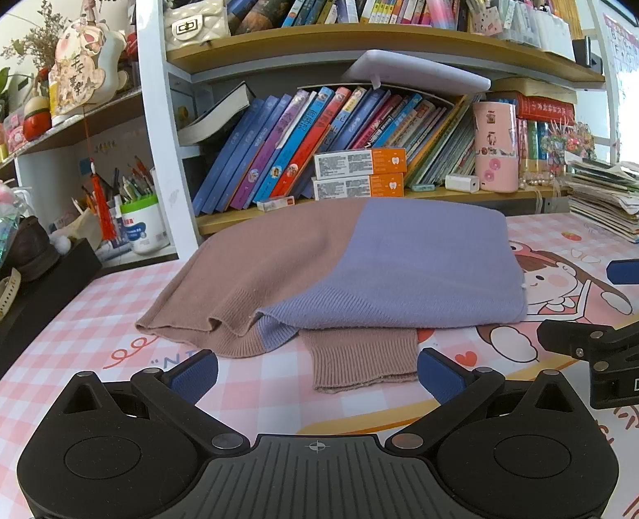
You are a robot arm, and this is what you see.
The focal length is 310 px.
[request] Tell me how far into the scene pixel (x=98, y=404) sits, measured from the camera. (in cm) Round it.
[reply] 6
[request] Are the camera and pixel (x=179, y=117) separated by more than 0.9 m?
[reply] No.
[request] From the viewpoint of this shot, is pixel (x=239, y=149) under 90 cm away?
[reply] Yes.
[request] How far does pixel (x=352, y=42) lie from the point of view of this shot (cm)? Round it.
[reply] 43
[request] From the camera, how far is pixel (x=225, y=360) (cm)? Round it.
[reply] 23
